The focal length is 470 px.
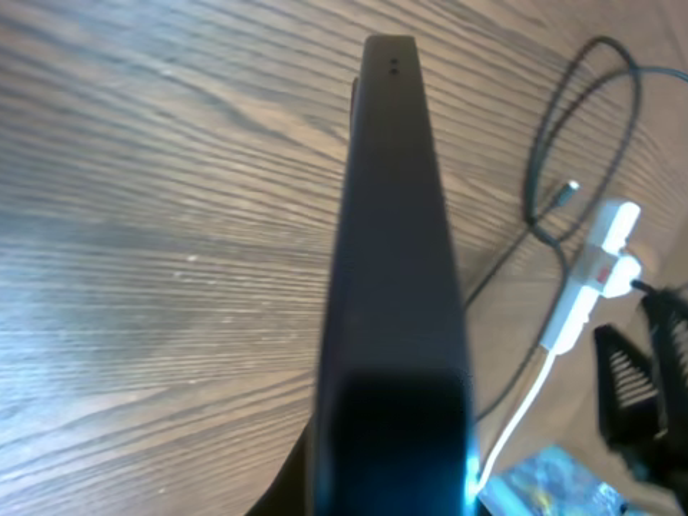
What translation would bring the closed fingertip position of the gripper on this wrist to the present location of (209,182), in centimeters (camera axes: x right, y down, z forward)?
(-6.5, -7.0, 12.7)

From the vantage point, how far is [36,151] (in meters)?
0.17

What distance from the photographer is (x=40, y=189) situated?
0.18m

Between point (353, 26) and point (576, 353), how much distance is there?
67.8 centimetres

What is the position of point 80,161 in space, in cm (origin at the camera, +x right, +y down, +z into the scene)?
(-10.3, -3.8, 18.4)

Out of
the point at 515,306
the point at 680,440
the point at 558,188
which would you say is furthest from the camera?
the point at 515,306

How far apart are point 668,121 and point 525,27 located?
363mm

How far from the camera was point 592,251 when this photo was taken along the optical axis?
1.772 feet

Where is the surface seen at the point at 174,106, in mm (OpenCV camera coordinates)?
(-71, -64, 197)

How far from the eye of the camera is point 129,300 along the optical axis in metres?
0.22

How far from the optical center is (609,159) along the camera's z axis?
493mm

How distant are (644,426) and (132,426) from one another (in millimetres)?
327

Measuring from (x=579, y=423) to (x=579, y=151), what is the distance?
0.70 meters

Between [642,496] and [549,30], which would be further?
[642,496]

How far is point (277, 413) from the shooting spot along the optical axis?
0.33m

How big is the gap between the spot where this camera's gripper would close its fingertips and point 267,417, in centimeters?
25.0

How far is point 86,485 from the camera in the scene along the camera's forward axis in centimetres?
25.5

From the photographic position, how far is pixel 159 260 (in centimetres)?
22.4

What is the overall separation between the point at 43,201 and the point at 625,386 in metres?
0.36

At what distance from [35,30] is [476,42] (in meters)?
0.24

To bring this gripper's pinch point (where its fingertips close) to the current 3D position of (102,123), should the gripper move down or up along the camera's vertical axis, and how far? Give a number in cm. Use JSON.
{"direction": "up", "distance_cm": 8.6}

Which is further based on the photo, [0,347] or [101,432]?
[101,432]

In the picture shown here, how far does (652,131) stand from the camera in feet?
1.75

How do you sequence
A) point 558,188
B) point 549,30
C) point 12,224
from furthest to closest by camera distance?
point 558,188 → point 549,30 → point 12,224

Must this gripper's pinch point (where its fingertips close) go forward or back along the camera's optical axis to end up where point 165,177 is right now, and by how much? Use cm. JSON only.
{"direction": "forward", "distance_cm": 11.3}

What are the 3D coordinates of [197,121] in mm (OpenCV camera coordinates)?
(-64, -60, 206)

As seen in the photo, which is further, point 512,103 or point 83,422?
point 512,103
